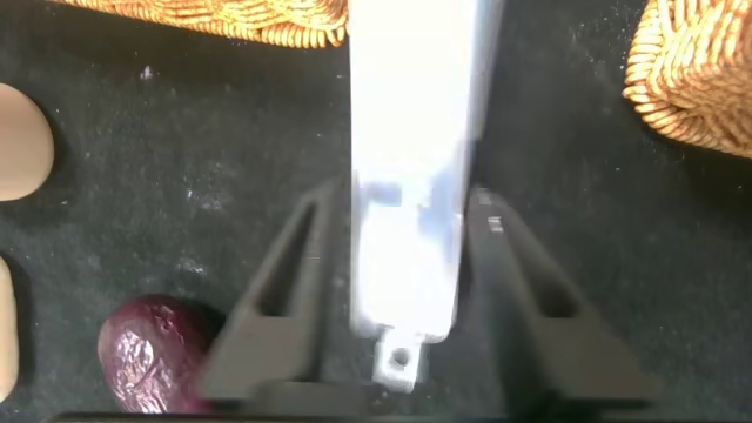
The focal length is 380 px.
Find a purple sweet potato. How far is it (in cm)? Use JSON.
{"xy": [155, 334], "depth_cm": 14.9}
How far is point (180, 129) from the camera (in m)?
0.168
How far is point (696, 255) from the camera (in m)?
0.136
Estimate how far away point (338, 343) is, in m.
0.168
